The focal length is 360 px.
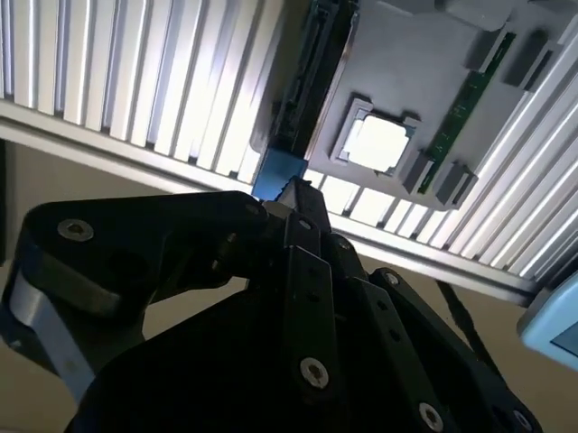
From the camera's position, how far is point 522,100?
0.991 feet

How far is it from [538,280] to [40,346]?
473mm

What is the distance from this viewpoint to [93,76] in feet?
0.97

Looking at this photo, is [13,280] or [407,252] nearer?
[13,280]

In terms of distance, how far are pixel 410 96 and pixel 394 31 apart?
0.172 ft

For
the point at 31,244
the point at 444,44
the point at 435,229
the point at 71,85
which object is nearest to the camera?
the point at 31,244

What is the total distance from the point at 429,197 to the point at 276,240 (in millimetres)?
266

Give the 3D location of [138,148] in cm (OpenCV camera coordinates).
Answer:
(-13.7, -6.1, 32.8)

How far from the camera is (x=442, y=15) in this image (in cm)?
26.6

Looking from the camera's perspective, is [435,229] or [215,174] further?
[435,229]

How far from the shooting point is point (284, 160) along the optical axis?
0.539 ft

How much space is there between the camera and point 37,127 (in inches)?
12.88

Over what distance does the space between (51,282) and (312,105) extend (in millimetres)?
122

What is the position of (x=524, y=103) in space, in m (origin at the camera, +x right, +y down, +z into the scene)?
(0.203, -0.095, 0.304)

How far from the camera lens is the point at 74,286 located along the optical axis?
66mm

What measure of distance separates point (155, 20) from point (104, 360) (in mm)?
284

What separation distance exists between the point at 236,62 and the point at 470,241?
293 mm

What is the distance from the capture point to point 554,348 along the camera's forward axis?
15.78 inches

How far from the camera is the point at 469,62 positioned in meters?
0.28

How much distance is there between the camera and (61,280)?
0.219ft

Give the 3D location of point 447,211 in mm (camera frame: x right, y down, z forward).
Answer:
(161, -3, 357)

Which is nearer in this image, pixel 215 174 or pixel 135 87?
pixel 135 87

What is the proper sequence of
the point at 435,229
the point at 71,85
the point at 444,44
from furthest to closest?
the point at 435,229, the point at 71,85, the point at 444,44
